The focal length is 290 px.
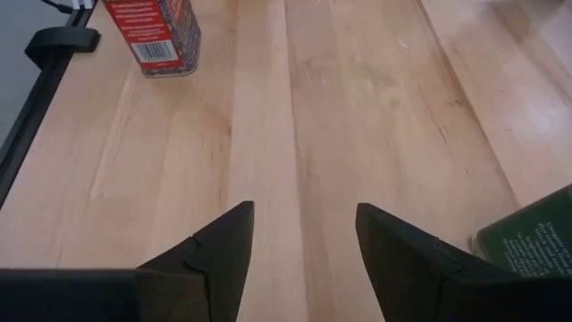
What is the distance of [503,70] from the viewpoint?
240mm

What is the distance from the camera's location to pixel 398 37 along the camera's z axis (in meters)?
0.263

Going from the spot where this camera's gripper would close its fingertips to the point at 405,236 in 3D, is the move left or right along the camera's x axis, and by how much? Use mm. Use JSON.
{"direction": "right", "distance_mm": 21}

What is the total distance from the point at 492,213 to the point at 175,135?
0.219 metres

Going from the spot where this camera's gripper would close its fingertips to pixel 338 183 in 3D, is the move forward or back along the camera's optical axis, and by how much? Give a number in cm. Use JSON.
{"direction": "forward", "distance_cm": 8.2}

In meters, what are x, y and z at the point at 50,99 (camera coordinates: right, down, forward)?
(-0.192, -0.052, 0.236)

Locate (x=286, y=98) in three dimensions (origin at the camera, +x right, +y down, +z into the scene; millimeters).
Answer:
(2, -50, 229)

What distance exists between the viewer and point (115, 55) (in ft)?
0.853

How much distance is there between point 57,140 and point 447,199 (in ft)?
0.913

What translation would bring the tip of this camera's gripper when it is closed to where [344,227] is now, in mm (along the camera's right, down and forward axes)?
(26, 21, 68)

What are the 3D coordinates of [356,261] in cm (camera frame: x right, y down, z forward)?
(4.2, 5.7, 16.7)

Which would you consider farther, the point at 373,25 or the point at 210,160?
the point at 373,25

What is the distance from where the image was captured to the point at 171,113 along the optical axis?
0.225 meters

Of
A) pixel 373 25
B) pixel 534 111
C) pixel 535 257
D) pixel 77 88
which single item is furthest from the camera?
pixel 373 25

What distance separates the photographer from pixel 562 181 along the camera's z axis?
189mm

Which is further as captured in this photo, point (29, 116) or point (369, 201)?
point (29, 116)

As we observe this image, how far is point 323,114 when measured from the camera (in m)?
0.221

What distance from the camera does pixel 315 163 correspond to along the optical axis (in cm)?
20.0

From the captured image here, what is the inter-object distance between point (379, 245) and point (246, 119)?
6.17 inches

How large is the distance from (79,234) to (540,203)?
0.799ft

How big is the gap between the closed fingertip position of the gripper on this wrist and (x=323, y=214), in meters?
0.075

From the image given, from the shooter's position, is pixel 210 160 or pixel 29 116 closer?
pixel 210 160

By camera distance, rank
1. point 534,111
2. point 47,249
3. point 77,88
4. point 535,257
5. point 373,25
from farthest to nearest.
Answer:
point 373,25 > point 77,88 > point 534,111 > point 47,249 > point 535,257

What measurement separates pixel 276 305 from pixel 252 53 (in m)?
0.202

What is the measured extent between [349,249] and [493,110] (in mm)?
159

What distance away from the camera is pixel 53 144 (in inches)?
8.39

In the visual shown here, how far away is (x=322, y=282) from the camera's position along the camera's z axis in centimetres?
16.2
